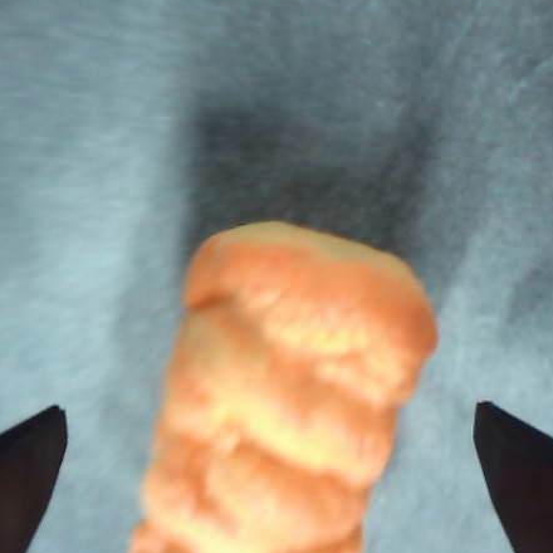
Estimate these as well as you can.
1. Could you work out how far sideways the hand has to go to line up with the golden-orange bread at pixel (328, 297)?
Approximately 1.0 centimeters to the right.
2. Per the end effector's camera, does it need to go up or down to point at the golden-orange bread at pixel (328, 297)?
The gripper should go up.
